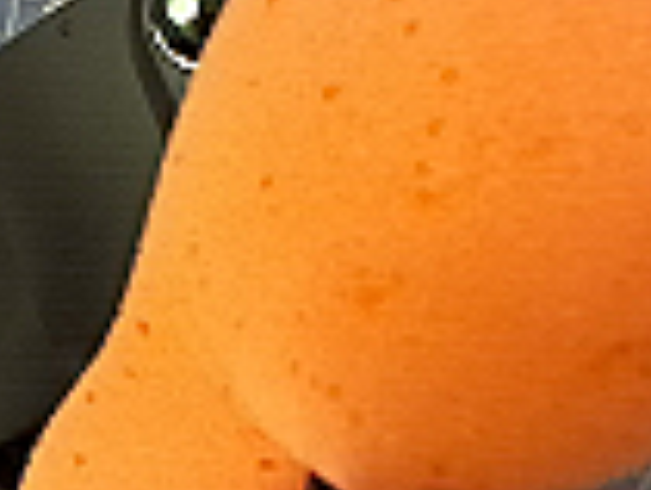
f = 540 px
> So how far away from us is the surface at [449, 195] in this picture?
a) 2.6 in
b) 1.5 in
a) 2.6 in
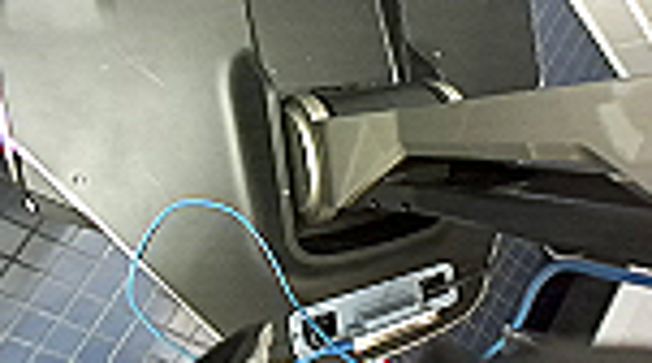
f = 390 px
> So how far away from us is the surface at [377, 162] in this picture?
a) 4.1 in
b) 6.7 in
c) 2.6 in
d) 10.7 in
d) 10.7 in
